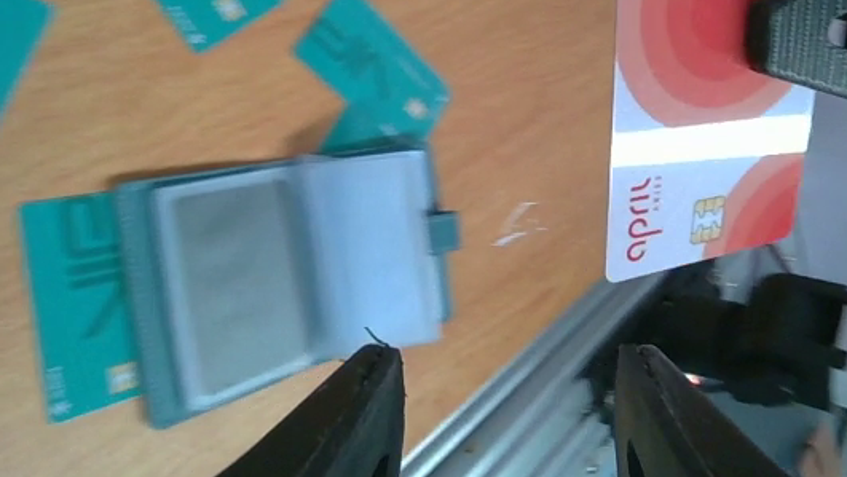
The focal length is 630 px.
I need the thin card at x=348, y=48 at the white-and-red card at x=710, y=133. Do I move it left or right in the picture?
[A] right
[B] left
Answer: [A] right
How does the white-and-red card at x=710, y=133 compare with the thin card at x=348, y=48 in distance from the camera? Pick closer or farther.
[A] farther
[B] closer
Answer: [B] closer
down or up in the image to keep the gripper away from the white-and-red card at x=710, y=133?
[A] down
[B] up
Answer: [A] down
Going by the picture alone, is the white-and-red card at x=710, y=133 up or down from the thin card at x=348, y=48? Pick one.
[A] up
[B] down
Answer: [B] down
